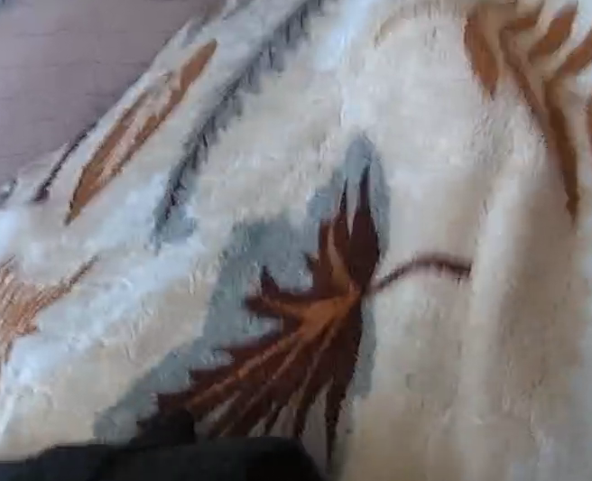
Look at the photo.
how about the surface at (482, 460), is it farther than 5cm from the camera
yes

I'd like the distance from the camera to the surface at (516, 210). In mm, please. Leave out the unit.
134

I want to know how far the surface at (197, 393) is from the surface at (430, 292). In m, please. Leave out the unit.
0.088

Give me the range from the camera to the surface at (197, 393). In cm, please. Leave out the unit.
18.0

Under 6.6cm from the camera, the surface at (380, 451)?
no

